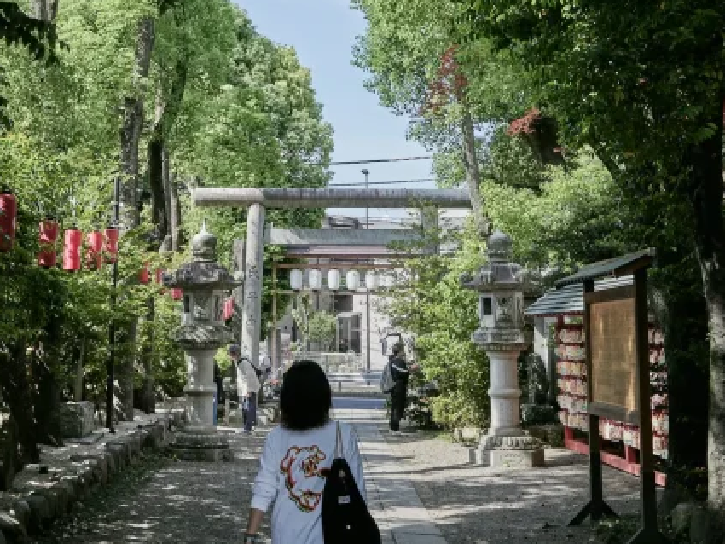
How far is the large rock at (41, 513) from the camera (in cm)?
913.3
